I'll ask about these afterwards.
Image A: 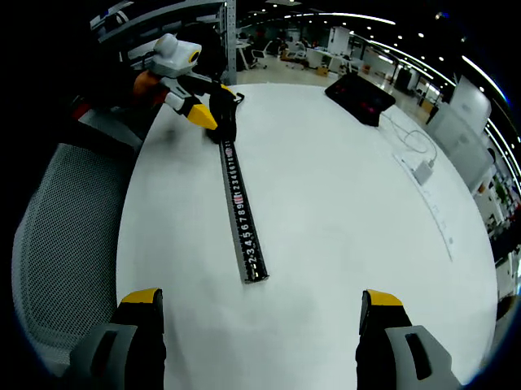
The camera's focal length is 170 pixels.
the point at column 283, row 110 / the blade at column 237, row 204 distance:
11.2 in
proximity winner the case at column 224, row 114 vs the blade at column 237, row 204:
the blade
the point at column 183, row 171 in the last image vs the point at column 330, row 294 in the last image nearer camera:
the point at column 330, row 294 in the last image
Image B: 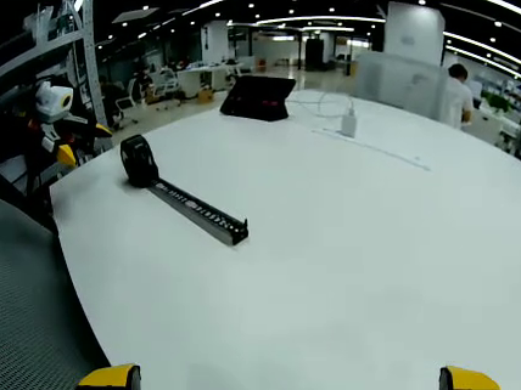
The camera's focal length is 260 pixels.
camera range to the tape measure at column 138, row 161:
16.4 in
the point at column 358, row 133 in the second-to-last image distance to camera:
13.1 in
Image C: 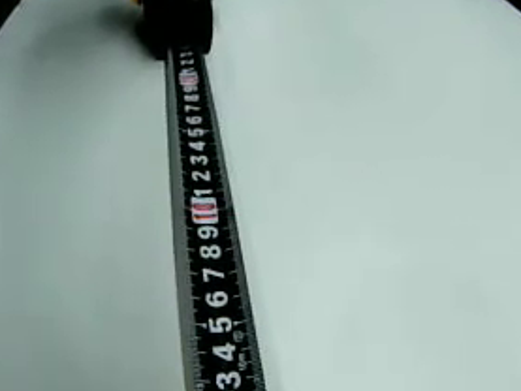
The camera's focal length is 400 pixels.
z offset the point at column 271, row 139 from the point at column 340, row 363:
2.7 in
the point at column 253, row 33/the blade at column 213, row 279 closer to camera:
the blade at column 213, row 279
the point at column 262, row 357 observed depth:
5.3 in
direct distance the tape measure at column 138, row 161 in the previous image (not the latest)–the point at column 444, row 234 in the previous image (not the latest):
19.1 in
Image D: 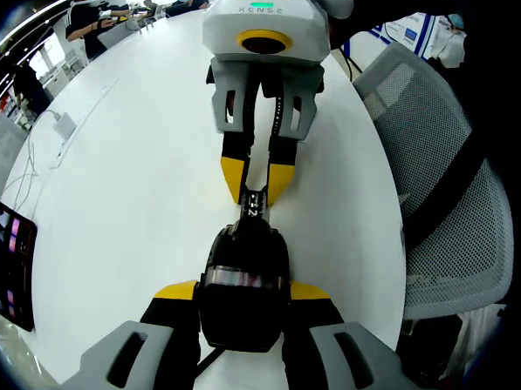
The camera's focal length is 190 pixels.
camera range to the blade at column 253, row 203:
7.0 in
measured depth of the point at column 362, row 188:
8.2 in
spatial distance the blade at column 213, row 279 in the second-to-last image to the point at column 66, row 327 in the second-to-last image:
2.6 in
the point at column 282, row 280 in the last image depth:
3.1 in
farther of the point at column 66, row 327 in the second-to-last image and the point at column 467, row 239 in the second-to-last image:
the point at column 467, row 239 in the second-to-last image
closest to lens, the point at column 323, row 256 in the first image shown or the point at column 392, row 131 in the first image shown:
the point at column 323, row 256 in the first image shown
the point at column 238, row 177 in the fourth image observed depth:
6.4 in
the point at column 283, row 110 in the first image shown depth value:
14.2 in
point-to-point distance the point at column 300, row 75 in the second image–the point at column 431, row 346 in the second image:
209.6 in
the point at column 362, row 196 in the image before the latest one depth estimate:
7.1 in
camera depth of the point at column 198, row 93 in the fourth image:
10.4 in
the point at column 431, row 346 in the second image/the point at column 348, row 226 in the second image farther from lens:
the point at column 348, row 226 in the second image
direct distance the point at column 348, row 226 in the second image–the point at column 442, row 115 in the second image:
38.7 in
